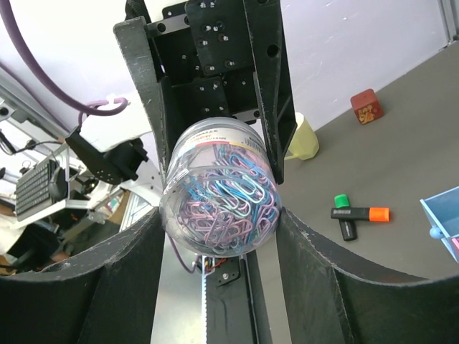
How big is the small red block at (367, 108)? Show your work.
True span ~ 7.5 cm
Edges: (359, 93), (373, 120)
Span in pixels = sqrt((373 - 359)**2 + (120 - 93)**2) = 30 px
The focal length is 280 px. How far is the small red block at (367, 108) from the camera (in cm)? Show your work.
Depth = focal length * true span / span in pixels = 280 * 7.5 / 30 = 70.0 cm
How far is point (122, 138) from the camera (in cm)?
43.9
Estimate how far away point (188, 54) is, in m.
0.22
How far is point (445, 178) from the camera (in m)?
0.50
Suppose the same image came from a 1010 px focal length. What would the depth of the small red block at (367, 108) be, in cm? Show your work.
Depth = focal length * true span / span in pixels = 1010 * 7.5 / 30 = 252.5 cm
